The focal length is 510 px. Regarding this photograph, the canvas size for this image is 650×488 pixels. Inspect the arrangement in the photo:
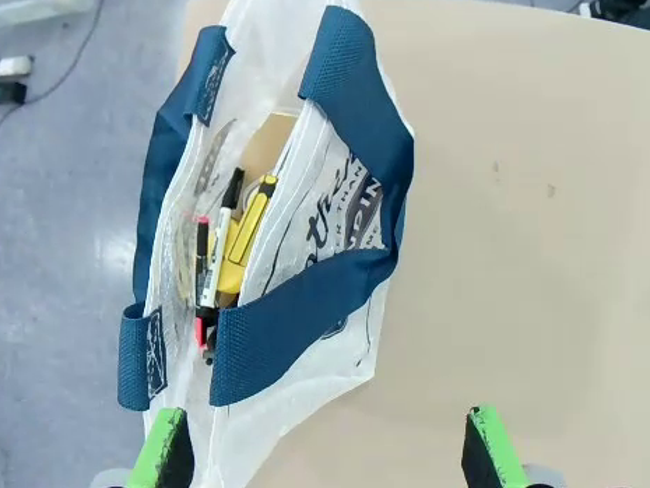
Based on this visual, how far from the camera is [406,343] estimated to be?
0.463 m

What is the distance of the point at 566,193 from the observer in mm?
456

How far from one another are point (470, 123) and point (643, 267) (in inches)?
9.28

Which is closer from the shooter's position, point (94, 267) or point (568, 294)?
point (568, 294)

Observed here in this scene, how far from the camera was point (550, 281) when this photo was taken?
457 millimetres

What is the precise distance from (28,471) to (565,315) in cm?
187.4

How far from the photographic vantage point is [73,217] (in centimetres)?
149.9

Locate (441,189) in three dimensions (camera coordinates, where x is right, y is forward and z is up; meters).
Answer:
(0.107, 0.461, 0.051)

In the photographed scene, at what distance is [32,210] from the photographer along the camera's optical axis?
1.513 m

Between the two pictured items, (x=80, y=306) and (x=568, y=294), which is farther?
(x=80, y=306)

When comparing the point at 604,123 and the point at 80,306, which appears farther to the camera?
the point at 80,306

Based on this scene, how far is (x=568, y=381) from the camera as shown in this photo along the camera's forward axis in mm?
457

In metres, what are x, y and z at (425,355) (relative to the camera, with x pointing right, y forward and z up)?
(0.095, 0.463, -0.105)

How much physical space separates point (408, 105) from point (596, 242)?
22.9cm

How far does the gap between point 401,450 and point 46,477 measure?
164.4cm

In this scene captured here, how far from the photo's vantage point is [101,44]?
4.894ft

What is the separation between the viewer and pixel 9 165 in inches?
59.85

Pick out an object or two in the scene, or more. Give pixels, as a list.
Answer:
- yellow pack [252,223]
- shopping bag [313,214]
- tan box [266,146]
